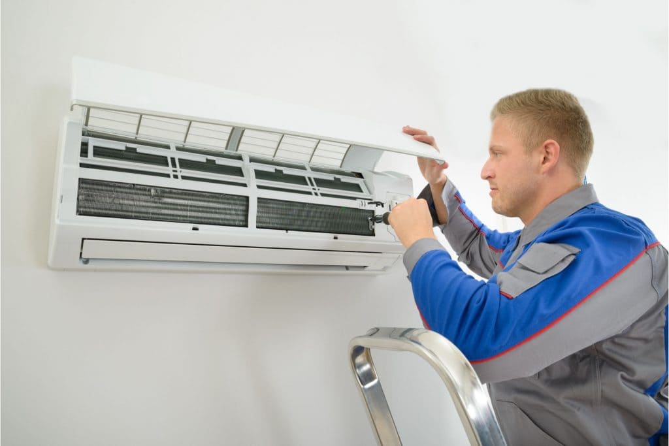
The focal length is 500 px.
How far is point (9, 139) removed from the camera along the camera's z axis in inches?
51.5

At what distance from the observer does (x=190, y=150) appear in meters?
1.43

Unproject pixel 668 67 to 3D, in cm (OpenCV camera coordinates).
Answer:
(158, -73, 234)

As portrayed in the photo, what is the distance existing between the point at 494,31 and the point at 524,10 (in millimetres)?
172

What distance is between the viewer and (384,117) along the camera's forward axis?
2012 millimetres

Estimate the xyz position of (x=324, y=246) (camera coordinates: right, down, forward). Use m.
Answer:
(-0.03, 0.07, 1.49)

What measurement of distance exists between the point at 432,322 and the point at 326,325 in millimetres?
595

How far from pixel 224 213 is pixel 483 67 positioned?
160 centimetres

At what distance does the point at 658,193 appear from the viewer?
233 cm

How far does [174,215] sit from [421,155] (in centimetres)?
70

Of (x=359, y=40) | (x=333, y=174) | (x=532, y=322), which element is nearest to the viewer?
(x=532, y=322)

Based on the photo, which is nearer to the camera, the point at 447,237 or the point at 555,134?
the point at 555,134

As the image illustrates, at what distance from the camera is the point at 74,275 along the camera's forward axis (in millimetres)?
1331

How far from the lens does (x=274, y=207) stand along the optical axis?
1395mm

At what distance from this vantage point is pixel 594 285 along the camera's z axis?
1105mm

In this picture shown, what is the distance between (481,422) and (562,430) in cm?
51

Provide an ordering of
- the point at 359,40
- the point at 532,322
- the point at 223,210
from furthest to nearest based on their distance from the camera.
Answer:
the point at 359,40 > the point at 223,210 > the point at 532,322

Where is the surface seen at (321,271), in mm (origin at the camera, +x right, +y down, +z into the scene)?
(-44, 158, 1622)

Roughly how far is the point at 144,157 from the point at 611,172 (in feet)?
7.08

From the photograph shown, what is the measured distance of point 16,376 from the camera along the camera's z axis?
123 cm

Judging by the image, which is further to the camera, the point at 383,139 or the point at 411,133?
the point at 411,133

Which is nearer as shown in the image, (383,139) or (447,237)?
(383,139)

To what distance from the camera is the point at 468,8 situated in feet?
7.49
